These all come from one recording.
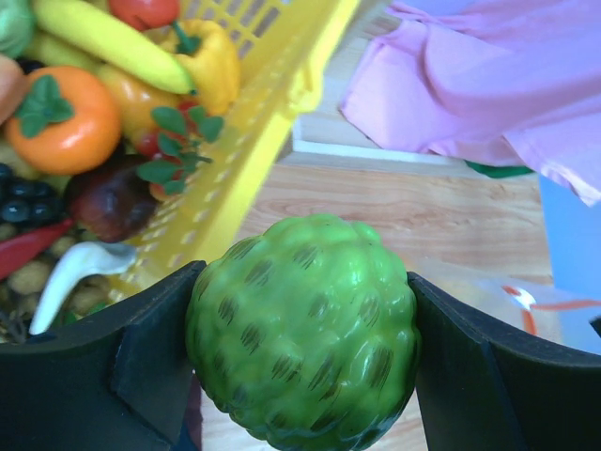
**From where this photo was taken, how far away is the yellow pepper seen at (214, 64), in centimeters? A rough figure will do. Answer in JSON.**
{"answer_cm": 34}

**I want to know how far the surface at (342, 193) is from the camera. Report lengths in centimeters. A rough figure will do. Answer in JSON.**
{"answer_cm": 53}

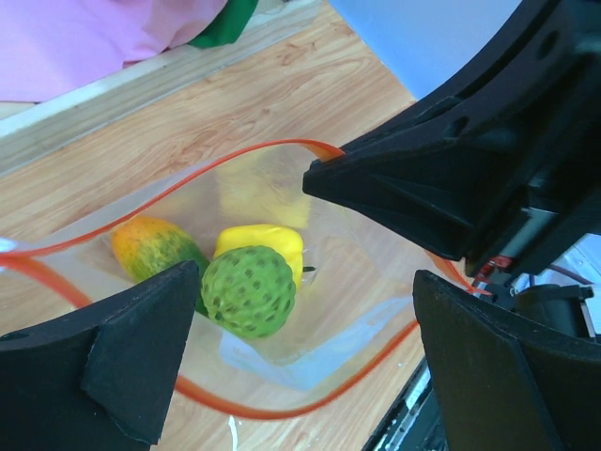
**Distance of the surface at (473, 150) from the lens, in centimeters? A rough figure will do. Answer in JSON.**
{"answer_cm": 13}

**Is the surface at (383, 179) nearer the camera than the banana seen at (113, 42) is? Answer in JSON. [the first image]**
{"answer": false}

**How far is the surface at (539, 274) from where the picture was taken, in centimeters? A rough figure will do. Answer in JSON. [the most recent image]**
{"answer_cm": 14}

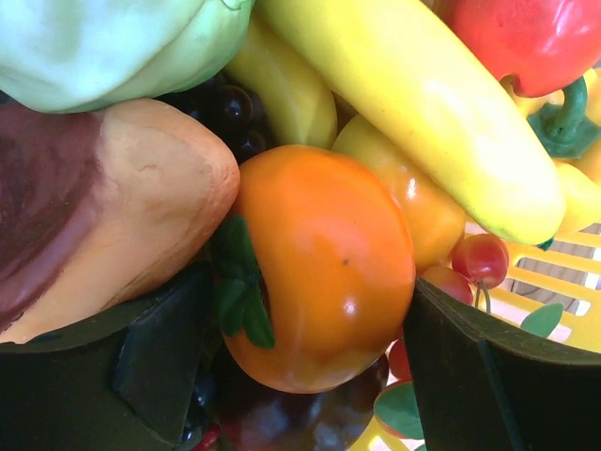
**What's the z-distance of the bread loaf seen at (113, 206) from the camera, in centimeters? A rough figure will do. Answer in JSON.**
{"answer_cm": 9}

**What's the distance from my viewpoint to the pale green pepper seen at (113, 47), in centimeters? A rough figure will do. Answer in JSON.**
{"answer_cm": 8}

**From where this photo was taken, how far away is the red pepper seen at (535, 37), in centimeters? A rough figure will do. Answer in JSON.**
{"answer_cm": 11}

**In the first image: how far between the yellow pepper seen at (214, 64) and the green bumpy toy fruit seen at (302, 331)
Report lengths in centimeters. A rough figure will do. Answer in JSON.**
{"answer_cm": 31}

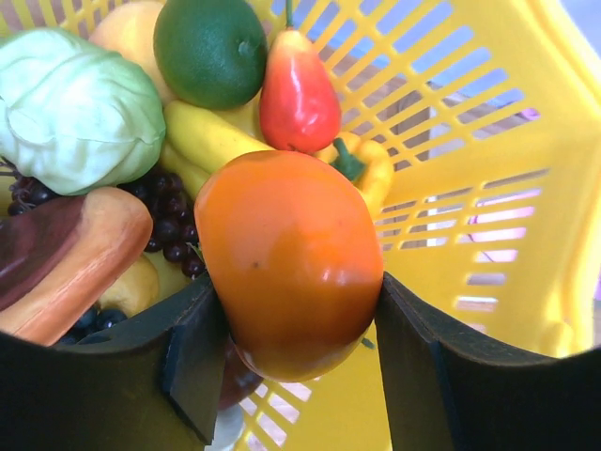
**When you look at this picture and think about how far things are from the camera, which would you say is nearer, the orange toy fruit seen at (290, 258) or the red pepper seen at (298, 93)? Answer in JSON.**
{"answer": "orange toy fruit"}

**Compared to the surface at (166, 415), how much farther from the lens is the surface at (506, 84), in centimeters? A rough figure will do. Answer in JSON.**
{"answer_cm": 13}

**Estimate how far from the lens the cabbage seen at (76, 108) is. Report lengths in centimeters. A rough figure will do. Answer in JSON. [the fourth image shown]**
{"answer_cm": 18}

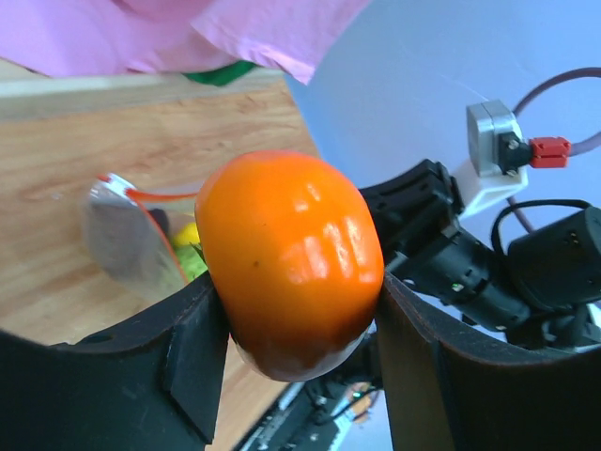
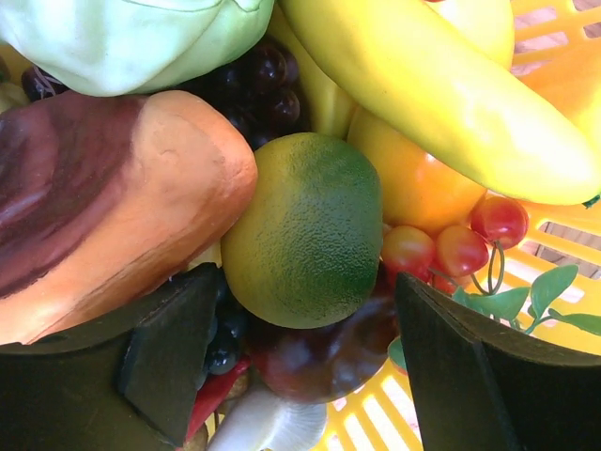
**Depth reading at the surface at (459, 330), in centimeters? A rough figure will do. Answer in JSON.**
{"answer_cm": 9}

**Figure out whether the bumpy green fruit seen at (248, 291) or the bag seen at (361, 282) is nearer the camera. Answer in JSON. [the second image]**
{"answer": "bumpy green fruit"}

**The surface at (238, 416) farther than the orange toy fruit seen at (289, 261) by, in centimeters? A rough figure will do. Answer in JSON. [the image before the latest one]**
{"answer_cm": 36}

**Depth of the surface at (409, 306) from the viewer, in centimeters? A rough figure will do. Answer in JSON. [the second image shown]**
{"answer_cm": 47}

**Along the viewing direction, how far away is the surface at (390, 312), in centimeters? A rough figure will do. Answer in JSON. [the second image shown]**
{"answer_cm": 45}

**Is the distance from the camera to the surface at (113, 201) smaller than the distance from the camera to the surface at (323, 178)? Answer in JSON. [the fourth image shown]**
{"answer": false}

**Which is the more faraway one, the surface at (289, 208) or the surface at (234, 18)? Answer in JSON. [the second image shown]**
{"answer": "surface at (289, 208)"}

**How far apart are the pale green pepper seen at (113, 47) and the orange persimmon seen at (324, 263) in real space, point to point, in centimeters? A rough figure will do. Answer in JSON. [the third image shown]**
{"answer_cm": 7}

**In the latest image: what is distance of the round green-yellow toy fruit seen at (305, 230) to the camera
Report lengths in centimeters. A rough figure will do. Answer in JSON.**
{"answer_cm": 12}

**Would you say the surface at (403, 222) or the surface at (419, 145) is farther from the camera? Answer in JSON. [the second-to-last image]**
{"answer": "surface at (419, 145)"}

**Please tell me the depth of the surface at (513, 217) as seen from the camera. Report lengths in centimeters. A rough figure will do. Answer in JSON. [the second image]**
{"answer_cm": 12}

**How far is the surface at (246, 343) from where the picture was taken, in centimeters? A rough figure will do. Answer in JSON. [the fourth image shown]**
{"answer_cm": 11}

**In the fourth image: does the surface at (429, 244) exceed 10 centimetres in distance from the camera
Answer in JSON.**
{"answer": true}

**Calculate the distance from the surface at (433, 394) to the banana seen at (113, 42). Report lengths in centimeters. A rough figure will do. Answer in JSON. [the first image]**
{"answer_cm": 33}

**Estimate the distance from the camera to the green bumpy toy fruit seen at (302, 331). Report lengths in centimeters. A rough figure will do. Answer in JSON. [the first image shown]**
{"answer_cm": 10}

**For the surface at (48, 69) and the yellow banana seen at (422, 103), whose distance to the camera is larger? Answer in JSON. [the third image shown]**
{"answer": "yellow banana seen at (422, 103)"}

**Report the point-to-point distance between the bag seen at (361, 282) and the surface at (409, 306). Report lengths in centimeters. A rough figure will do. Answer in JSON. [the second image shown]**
{"answer_cm": 7}

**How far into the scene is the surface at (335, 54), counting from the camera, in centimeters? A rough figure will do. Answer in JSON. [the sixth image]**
{"answer_cm": 13}

